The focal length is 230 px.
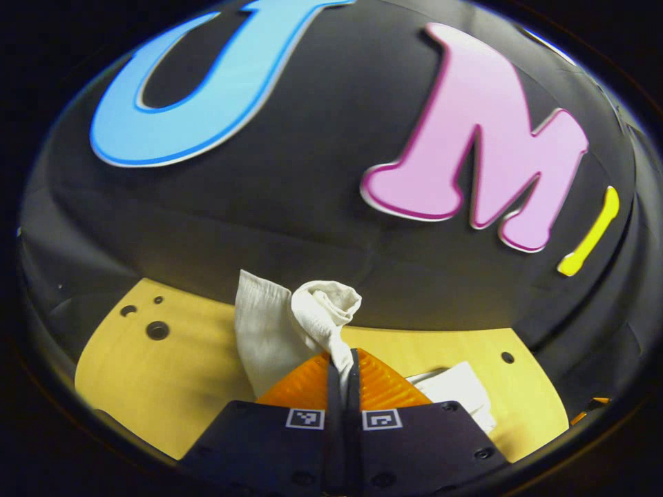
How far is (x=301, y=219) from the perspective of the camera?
251 mm

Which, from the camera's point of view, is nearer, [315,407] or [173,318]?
[315,407]

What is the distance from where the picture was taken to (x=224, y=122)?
16.8 cm

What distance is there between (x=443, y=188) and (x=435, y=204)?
2.5 centimetres

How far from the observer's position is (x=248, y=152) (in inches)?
7.79

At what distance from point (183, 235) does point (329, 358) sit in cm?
28.0

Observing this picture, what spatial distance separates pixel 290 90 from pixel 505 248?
379 mm

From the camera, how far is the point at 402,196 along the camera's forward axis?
227mm

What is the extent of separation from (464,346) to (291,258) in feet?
1.500

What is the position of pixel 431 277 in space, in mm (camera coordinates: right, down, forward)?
(154, 51, 313)

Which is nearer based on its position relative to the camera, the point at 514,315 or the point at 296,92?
the point at 296,92

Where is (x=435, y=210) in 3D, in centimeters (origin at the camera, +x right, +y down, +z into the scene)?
(12.3, -5.2, 23.8)

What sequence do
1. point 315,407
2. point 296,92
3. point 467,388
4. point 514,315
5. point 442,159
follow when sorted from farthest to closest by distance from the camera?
point 514,315, point 467,388, point 442,159, point 296,92, point 315,407

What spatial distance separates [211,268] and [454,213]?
1.177ft

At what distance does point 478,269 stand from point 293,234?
0.971 feet

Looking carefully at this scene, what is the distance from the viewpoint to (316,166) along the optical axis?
0.690 ft

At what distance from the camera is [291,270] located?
12.03 inches

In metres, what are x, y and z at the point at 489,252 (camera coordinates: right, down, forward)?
(0.244, 0.005, 0.280)

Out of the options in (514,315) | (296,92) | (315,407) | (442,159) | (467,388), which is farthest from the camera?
(514,315)

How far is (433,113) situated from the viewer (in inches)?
6.41

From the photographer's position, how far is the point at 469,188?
0.216 m

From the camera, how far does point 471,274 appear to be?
313 millimetres

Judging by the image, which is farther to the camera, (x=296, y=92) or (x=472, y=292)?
(x=472, y=292)
